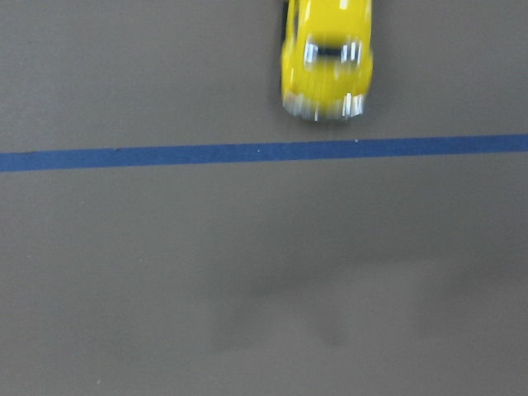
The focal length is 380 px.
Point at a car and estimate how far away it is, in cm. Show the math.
Position in the image: (327, 61)
Endpoints: (281, 60), (372, 60)
Apparent size = 372 − 281 = 91 px
Real size ≈ 4.5 cm
Depth = focal length × real size ÷ apparent size = 380 × 4.5 ÷ 91 = 18.8 cm
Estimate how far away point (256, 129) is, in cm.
20.4
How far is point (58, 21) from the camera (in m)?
0.210
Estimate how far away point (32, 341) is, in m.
0.175
